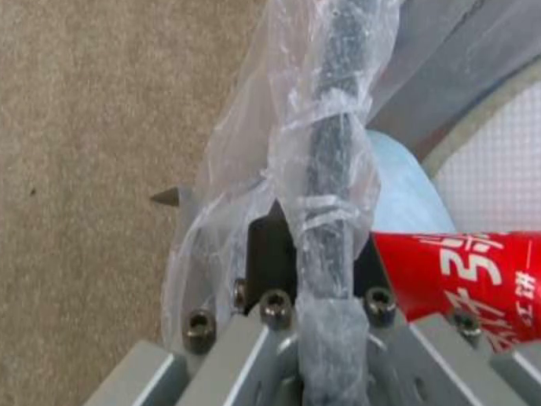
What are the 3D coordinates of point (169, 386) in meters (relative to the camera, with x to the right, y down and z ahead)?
(-0.021, 0.029, 0.079)

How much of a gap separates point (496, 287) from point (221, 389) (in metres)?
0.108

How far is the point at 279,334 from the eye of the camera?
0.307ft

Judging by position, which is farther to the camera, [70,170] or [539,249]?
[70,170]

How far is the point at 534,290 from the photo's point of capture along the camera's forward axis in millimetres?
124

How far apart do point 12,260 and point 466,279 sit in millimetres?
354

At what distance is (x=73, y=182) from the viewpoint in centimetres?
37.0

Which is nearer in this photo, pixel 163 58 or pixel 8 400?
pixel 8 400

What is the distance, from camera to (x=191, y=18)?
476mm

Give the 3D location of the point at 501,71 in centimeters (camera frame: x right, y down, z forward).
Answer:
(11.3, -4.8, 18.8)

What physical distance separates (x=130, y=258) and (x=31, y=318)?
0.291 feet

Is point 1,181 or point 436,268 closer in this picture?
point 436,268

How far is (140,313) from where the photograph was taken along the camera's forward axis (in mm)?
344

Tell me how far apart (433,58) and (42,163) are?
35.1 cm

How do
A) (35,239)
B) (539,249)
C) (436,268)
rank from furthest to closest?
(35,239)
(436,268)
(539,249)

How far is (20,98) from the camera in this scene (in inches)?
15.08

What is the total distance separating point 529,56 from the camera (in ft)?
0.600

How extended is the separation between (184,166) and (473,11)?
292mm

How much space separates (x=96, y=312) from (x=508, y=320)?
1.037 feet

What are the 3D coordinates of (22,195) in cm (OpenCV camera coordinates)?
(-23.1, -0.6, 35.2)

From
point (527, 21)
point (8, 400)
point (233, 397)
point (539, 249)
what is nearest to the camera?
point (233, 397)

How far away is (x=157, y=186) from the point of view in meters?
0.384

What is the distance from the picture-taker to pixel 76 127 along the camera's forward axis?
1.279 feet
